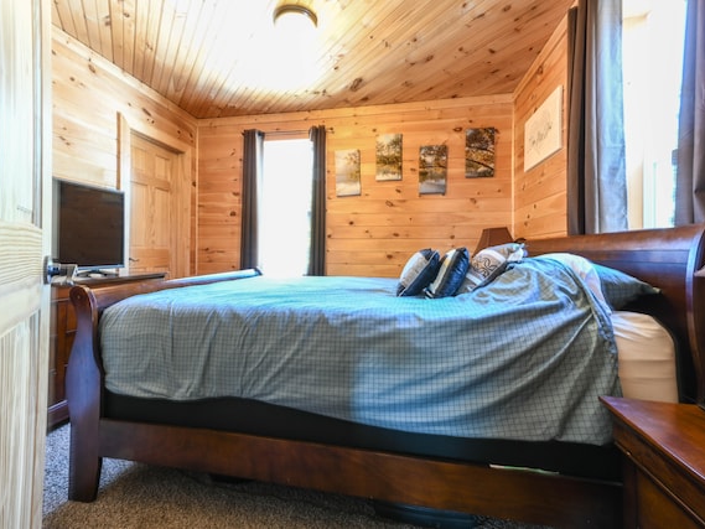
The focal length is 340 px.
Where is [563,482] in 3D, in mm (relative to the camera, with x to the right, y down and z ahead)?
(627, 651, 1031)

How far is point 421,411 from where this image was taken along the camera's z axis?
3.56ft

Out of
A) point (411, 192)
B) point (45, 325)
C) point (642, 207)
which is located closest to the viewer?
point (45, 325)

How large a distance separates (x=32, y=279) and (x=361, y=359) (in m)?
0.86

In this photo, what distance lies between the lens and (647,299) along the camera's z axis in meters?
1.22

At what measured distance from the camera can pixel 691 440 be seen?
2.40ft

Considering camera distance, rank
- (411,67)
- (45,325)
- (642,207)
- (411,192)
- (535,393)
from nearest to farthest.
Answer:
1. (45,325)
2. (535,393)
3. (642,207)
4. (411,67)
5. (411,192)

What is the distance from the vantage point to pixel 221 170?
13.6 feet

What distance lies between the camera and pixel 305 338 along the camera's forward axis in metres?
1.17

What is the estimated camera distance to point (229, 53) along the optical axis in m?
2.90

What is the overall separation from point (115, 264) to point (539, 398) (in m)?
3.00

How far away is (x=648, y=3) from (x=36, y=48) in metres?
2.82

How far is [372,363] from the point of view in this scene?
112 centimetres

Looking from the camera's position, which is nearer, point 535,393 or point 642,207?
point 535,393

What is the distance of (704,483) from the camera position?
605 mm

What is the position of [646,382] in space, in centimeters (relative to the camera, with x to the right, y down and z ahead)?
(86, 34, 101)

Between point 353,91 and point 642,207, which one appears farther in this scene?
point 353,91

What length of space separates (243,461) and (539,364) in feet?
3.47

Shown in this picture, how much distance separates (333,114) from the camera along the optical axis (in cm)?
388

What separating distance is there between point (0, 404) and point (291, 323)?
74 centimetres

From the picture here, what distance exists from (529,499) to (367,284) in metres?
1.40

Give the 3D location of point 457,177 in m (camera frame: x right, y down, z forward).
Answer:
(1.11, -0.92, 3.63)

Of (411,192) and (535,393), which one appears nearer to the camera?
(535,393)
